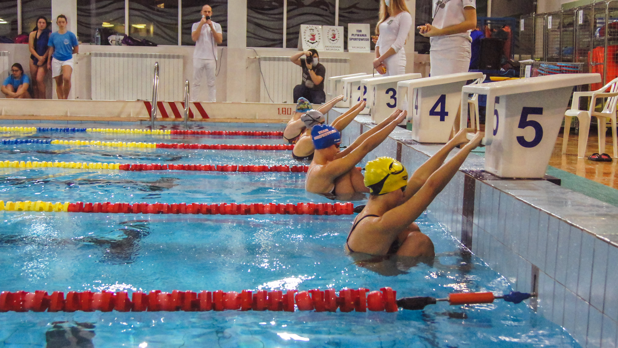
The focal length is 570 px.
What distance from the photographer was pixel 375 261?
2977 mm

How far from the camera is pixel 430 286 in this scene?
2787 millimetres

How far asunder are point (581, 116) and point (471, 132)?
2.76 meters

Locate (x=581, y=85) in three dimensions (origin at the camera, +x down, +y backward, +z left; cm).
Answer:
(-137, -885, -425)

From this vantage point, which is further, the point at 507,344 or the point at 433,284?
the point at 433,284

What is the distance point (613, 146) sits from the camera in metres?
5.90

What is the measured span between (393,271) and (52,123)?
8.78 metres

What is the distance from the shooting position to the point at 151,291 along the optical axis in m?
2.59

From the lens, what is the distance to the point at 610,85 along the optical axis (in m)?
6.59

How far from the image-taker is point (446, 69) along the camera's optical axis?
16.1ft

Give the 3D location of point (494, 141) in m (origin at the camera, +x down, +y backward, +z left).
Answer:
(-0.18, -3.19, -1.04)

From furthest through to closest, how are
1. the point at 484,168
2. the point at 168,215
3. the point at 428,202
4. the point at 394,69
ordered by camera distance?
the point at 394,69 → the point at 168,215 → the point at 484,168 → the point at 428,202

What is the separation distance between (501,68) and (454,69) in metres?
6.39

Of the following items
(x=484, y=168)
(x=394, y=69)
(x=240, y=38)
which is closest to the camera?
(x=484, y=168)

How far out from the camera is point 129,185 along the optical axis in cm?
513

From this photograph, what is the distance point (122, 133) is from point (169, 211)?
524 cm

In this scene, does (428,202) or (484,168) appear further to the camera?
(484,168)

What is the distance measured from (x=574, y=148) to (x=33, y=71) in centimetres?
1084

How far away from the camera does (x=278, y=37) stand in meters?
13.7

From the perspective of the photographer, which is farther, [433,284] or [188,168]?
[188,168]

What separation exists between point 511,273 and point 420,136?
2247 millimetres

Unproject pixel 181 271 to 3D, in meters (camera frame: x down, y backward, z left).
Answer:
(0.51, -2.99, 0.67)

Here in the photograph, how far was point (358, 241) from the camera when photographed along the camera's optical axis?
9.78ft
